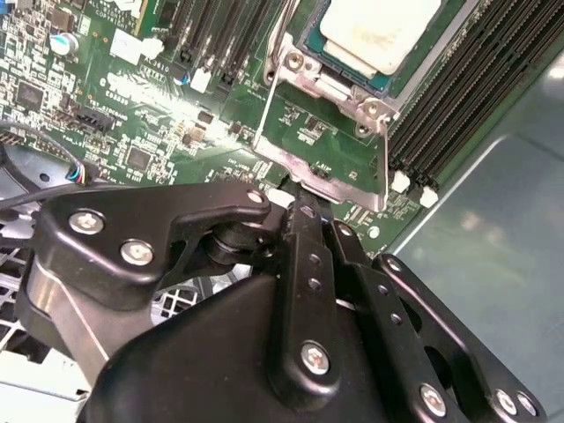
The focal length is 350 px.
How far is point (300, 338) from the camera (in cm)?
6.5
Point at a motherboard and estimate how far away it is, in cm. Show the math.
Pixel: (153, 88)
Edges: (35, 128), (490, 128)
Span in the image = 490 - 35 = 455 px
True span: about 24.4 cm
Depth = focal length * true span / span in the image = 350 * 24.4 / 455 = 18.8 cm
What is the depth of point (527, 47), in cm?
16.8
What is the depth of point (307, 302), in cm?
7.5
